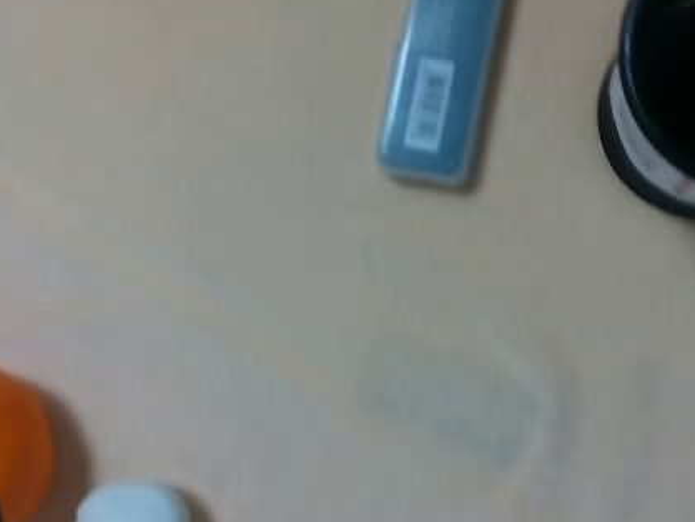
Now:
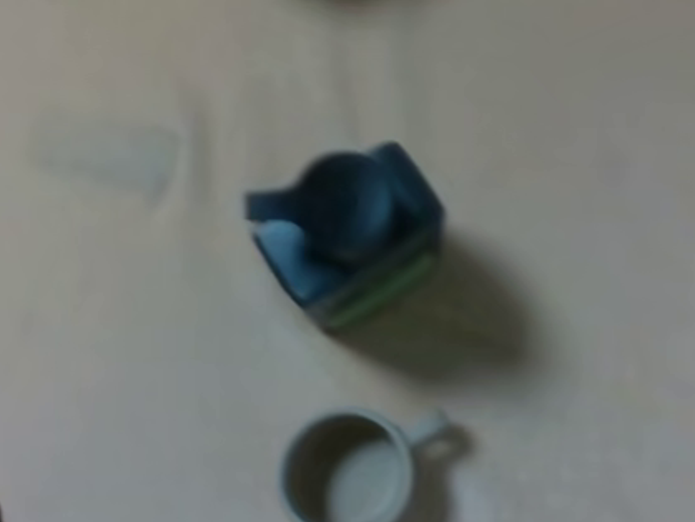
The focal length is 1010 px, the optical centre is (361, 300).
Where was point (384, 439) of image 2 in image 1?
out of view
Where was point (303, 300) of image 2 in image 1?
out of view
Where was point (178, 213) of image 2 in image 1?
[521, 493]
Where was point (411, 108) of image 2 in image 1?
out of view
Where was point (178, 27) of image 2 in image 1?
[562, 271]
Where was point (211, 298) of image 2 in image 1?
out of view
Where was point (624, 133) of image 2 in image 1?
out of view
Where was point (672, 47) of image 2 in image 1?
out of view
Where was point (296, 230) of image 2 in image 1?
out of view
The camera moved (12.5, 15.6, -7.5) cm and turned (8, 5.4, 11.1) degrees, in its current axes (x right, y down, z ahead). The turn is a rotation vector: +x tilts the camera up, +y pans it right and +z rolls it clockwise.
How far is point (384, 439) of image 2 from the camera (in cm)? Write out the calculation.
In image 1: out of view, so can't triangulate
Depth by eye ≈ 43.3 cm
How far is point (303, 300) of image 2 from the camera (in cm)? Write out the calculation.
In image 1: out of view, so can't triangulate
Depth by eye ≈ 35.1 cm
